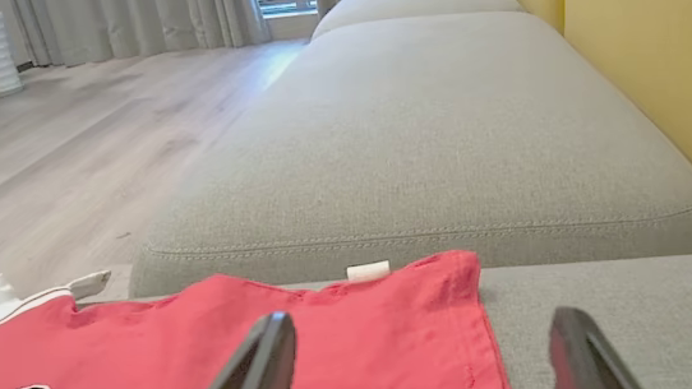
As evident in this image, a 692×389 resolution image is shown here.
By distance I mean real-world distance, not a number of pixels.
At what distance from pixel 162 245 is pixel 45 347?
23.1 cm

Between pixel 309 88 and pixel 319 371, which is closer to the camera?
pixel 319 371

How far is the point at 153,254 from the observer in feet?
1.900

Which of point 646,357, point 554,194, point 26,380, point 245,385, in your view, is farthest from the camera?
point 554,194

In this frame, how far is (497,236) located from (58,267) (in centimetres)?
111.8

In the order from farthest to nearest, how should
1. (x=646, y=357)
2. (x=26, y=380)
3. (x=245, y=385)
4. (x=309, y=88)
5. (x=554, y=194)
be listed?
(x=309, y=88) → (x=554, y=194) → (x=26, y=380) → (x=646, y=357) → (x=245, y=385)

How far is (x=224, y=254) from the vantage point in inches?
21.91

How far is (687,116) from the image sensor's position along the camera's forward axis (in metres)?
0.660

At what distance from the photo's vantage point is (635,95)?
2.779ft

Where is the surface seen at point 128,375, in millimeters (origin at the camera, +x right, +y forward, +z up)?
(-108, 315, -90)

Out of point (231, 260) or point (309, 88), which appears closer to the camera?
point (231, 260)

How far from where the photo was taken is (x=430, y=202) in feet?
1.800

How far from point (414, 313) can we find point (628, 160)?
341mm

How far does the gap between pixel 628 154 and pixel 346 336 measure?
1.273ft

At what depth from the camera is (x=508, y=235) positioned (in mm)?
515

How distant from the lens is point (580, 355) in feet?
0.293

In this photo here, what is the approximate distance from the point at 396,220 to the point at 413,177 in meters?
0.057

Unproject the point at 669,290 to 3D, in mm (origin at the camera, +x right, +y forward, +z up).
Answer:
(182, 334, -53)

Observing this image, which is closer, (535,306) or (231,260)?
(535,306)

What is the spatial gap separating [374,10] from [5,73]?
7.219ft

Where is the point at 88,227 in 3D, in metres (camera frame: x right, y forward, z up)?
(-0.599, 1.544, -0.083)

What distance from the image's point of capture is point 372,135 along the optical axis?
2.228ft

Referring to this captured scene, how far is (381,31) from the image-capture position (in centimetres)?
130.0
